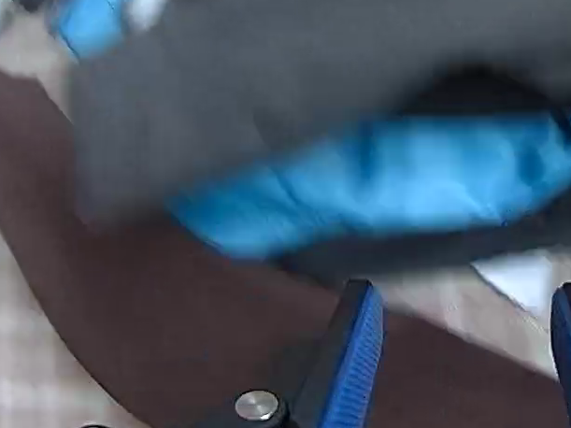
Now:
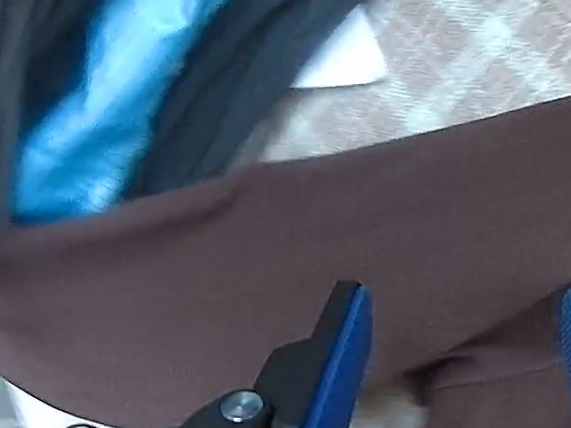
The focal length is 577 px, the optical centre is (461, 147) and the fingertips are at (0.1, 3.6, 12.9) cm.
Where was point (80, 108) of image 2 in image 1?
[354, 197]
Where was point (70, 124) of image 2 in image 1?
[335, 201]
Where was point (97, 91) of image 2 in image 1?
[380, 197]
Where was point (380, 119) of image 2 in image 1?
[516, 337]
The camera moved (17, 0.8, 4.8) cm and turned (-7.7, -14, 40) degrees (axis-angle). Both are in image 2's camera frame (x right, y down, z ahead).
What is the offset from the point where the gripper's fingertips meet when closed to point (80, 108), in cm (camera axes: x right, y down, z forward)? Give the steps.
Same point in image 1: (354, 197)
Lens distortion: too large to triangulate
Depth by eye ~ 20.1 cm
Right of the camera ~ -15.8 cm
Down from the camera ~ -1.6 cm
Offset = (right, down, depth) - fingertips = (-15.8, -1.6, 20.1) - (0.1, 3.6, 12.9) = (-15.9, -5.2, 7.2) cm
Between the fingers? no
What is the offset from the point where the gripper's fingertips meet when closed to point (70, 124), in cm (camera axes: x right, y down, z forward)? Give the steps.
Same point in image 1: (335, 201)
Lens distortion: too large to triangulate
Depth by eye ~ 20.1 cm
Right of the camera ~ -16.4 cm
Down from the camera ~ -1.0 cm
Offset = (right, down, depth) - fingertips = (-16.4, -1.0, 20.1) - (0.1, 3.6, 12.9) = (-16.5, -4.6, 7.2) cm
Between the fingers? no
